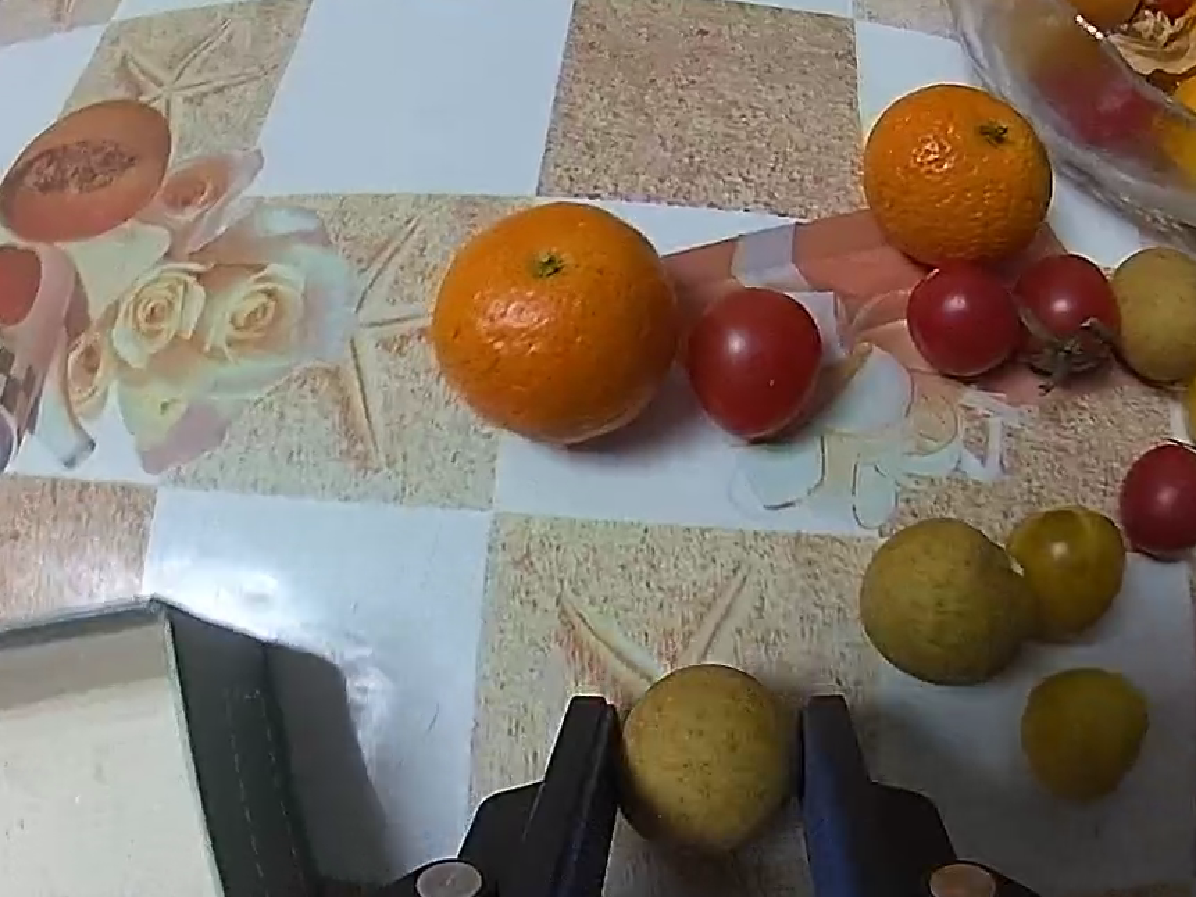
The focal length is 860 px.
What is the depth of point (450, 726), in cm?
13.1
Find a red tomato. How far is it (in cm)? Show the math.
Position in the image: (750, 351)
Edges: (728, 431), (774, 291)
Size in pixels = √((774 - 728)² + (431 - 291)²) = 147 px
True size ≈ 2.4 cm
Distance from the camera = focal length · true size / size in pixels = 860 · 2.4 / 147 = 14.0 cm
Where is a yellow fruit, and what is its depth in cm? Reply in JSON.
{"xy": [1082, 728], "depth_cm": 12.3}
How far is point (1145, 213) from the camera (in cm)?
17.1
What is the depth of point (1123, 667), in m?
0.144
